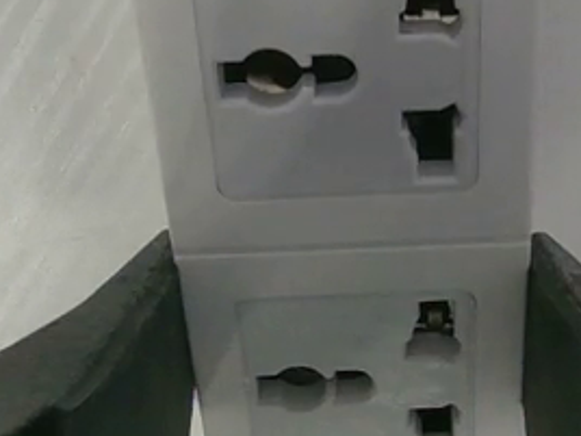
- Distance between the spot at pixel (289,100) and the spot at pixel (480,59) please
In m, please.
- 0.024 m
- Tell me if the spot at pixel (204,231) is beyond 0.29 m from the camera.
- No
- Which one's further back, the spot at pixel (480,59) or the spot at pixel (46,57)?
- The spot at pixel (46,57)
- The spot at pixel (350,391) vs the spot at pixel (269,72): is the first one nearer the camera?
- No
- Please tell me the depth of the spot at pixel (246,254) as seen from the camera. In m, please.
- 0.126 m
- Depth of the spot at pixel (289,100) from the viewer? In m, please.
- 0.115 m
